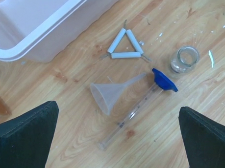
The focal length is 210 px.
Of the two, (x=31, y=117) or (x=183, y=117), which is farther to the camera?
(x=183, y=117)

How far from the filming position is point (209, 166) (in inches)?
3.80

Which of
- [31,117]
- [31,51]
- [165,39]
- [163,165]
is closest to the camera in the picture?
[31,117]

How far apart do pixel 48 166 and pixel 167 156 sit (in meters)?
0.217

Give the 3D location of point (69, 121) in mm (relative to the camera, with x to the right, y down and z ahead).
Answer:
(-79, 70, 396)

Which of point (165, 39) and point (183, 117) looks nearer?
point (183, 117)

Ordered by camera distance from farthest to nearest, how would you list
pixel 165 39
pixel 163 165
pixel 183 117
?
pixel 165 39 > pixel 163 165 > pixel 183 117

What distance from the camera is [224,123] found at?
38.0 centimetres

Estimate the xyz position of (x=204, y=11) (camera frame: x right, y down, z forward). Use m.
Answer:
(0.181, -0.144, 0.409)

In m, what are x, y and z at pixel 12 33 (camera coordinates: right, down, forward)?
(-0.186, -0.094, 0.396)

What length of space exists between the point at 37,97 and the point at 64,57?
92mm

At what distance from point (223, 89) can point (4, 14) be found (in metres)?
0.450

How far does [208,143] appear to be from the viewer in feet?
0.321

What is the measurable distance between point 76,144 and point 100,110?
0.249 feet

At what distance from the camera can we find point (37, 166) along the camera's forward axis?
0.116 m

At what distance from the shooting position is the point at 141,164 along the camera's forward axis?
1.243 ft

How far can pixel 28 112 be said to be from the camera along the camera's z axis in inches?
4.81

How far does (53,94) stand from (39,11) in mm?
170

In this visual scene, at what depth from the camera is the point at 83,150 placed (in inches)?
15.26

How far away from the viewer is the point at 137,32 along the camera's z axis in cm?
41.1

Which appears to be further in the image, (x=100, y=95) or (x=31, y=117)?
(x=100, y=95)

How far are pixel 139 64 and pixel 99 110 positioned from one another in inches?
4.52

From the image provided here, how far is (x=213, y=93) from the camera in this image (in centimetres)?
38.8
